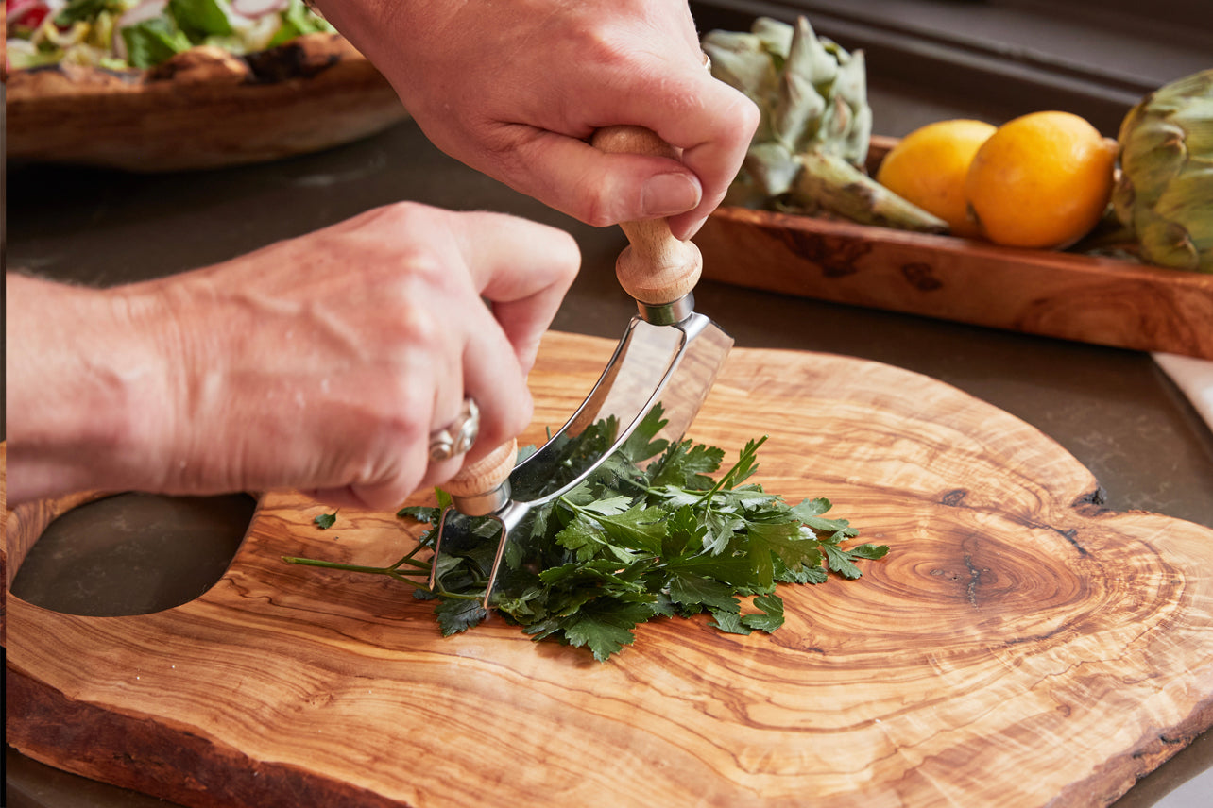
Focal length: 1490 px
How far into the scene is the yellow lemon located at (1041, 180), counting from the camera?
0.682 m

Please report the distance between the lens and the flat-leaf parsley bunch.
0.535 m

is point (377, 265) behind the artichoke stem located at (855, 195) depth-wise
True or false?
false

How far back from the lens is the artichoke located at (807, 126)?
0.740 m

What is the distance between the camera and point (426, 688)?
0.511 m

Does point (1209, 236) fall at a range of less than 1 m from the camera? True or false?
true

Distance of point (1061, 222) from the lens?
0.691 m

